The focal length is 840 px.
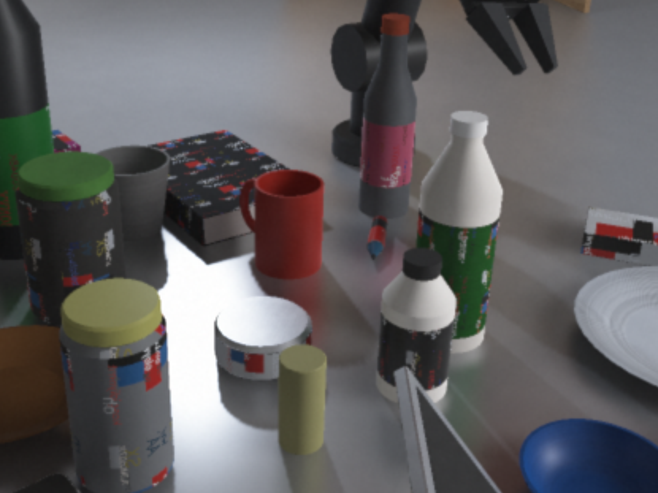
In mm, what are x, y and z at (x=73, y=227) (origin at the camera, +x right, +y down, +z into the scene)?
(-219, -16, 720)

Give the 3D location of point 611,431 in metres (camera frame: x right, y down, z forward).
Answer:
(0.207, 0.136, 0.632)

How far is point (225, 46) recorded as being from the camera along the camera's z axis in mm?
1648

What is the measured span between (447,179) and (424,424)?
30.3 centimetres

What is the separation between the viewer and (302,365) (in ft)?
1.99

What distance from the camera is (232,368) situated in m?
0.71

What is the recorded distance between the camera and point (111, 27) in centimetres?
175.5

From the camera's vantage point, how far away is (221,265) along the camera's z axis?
880 millimetres

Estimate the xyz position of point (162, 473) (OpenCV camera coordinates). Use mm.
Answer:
(-116, 158, 597)

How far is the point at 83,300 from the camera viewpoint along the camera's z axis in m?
0.55

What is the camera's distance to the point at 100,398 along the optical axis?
54.5cm

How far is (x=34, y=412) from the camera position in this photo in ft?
2.17

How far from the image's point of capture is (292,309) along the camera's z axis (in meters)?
0.74
